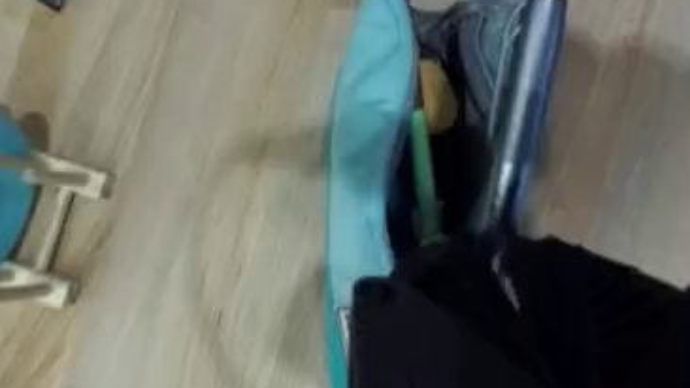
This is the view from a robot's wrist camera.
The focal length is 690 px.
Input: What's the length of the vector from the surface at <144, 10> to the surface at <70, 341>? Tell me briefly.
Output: Somewhere around 0.209 m.
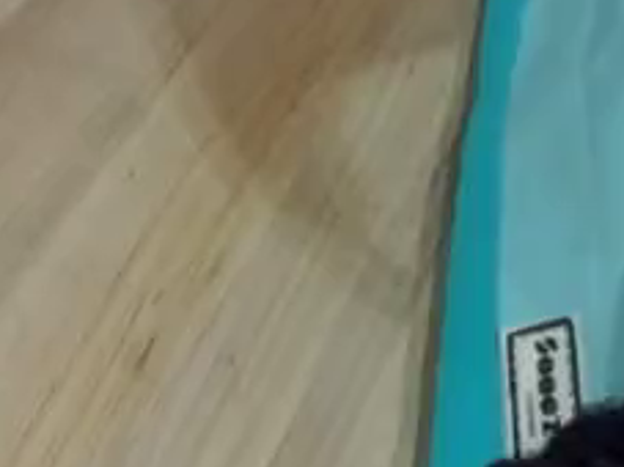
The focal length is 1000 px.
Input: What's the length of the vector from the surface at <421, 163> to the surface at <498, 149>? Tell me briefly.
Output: Somewhere around 0.060 m.
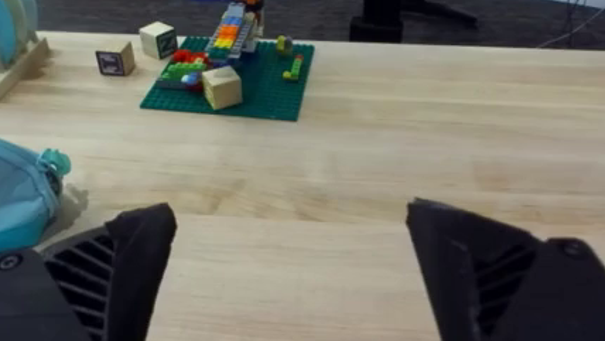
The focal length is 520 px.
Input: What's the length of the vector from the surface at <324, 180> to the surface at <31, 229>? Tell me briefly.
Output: Somewhere around 0.228 m.
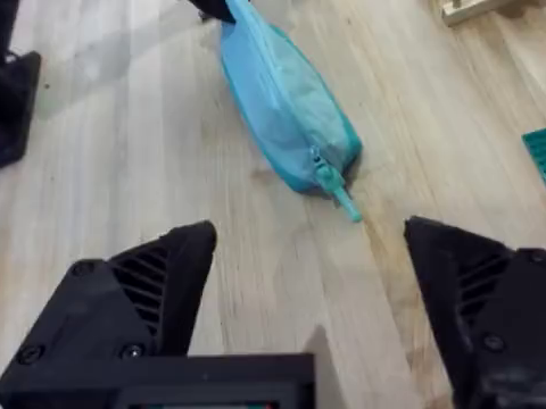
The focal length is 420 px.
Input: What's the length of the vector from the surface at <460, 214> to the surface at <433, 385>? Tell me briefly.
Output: Somewhere around 0.129 m.
